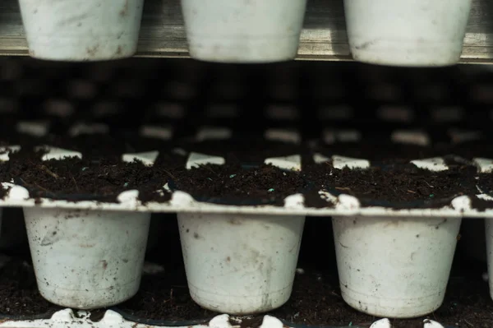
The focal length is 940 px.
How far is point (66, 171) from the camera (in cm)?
38.7
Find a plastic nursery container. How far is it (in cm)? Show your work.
Pixel: (394, 262)
Endpoints: (338, 265), (452, 259)
Apparent size = √((452 − 338)² + (265 − 259)²) = 114 px
Physical size ≈ 4.6 cm
Depth = focal length × physical size / apparent size = 940 × 4.6 / 114 = 37.9 cm
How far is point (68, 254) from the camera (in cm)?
38.7
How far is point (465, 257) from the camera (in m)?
0.446
